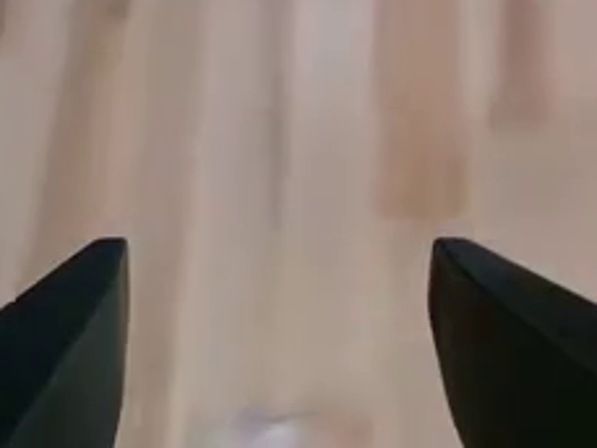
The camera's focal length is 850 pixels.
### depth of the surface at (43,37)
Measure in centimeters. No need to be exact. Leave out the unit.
46

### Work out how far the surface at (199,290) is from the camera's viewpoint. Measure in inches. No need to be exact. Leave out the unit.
16

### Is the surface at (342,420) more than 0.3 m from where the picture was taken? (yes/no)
yes

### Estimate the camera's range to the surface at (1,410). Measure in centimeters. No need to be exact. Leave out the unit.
6

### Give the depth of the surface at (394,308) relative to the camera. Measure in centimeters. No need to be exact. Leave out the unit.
39

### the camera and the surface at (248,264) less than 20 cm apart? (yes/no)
no

